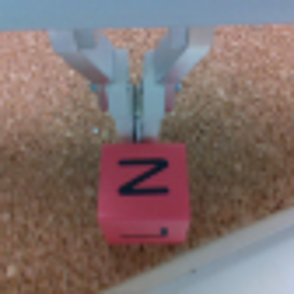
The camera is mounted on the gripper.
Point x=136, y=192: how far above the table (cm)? Approx. 3.9 cm
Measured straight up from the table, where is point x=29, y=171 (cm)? Approx. 0.0 cm
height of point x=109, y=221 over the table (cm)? Approx. 3.6 cm
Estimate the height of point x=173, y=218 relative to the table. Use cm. Approx. 3.8 cm
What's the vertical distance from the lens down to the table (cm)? Approx. 16.7 cm
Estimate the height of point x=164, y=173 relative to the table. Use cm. Approx. 3.9 cm
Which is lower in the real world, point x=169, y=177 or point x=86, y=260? Point x=86, y=260
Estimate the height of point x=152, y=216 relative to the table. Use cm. Approx. 3.8 cm
